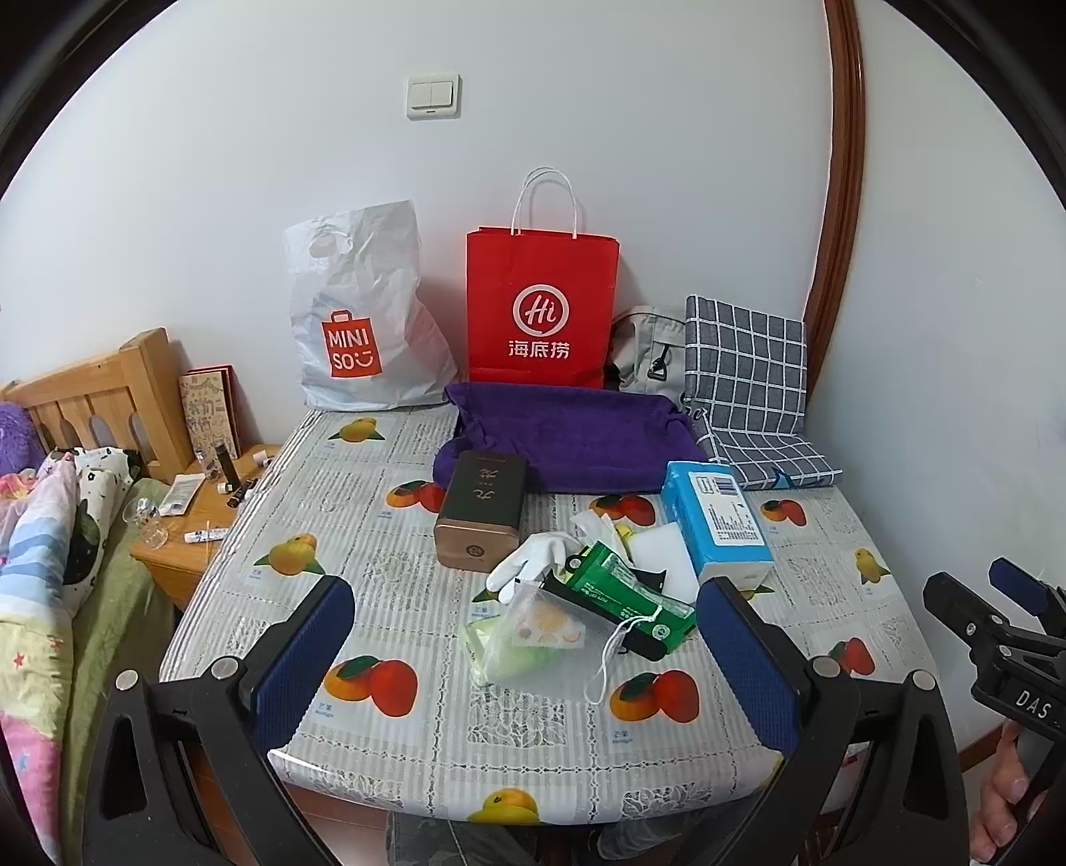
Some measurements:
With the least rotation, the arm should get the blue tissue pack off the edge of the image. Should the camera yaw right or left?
left

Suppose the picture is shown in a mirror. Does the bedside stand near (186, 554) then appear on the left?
no

